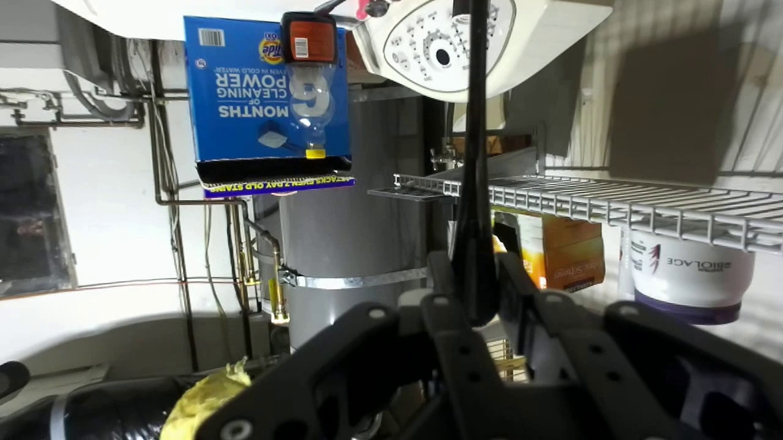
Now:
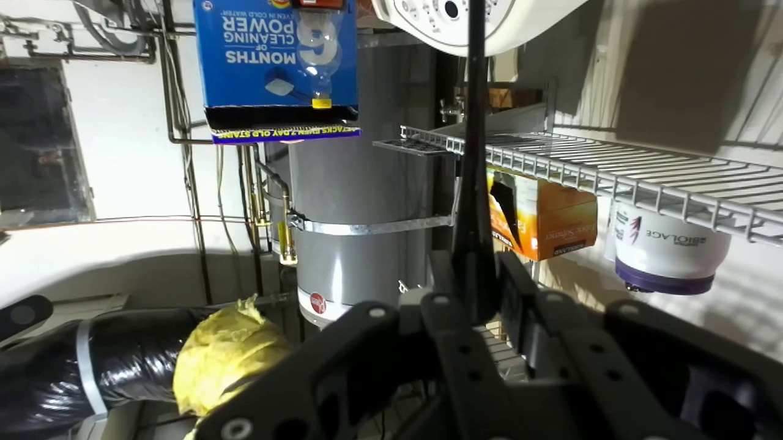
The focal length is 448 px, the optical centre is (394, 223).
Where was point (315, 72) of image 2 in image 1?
[309, 123]
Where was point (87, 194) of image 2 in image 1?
[69, 260]
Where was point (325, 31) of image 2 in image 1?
[317, 84]
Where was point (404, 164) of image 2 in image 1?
[396, 214]
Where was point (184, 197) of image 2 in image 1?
[170, 259]
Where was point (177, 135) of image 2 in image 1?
[164, 197]
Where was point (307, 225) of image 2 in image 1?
[299, 280]
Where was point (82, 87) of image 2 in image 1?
[69, 153]
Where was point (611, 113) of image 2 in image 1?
[602, 152]
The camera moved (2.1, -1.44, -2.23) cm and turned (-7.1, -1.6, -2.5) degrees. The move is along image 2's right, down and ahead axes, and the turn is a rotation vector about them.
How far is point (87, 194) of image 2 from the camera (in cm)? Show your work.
Match in image 1: (69, 260)
Lens distortion: small
Corrected for the turn = (69, 260) rotated by (7.1, 1.6, 2.5) degrees = (88, 191)
Shift in y = 191 − 194 = -3 px, too small to triangulate
Depth ≈ 221.0 cm
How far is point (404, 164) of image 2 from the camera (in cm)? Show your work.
Match in image 1: (396, 214)
Lens distortion: small
Corrected for the turn = (396, 214) rotated by (7.1, 1.6, 2.5) degrees = (410, 158)
Shift in x = 410 − 404 = 6 px, too small to triangulate
Depth ≈ 138.7 cm
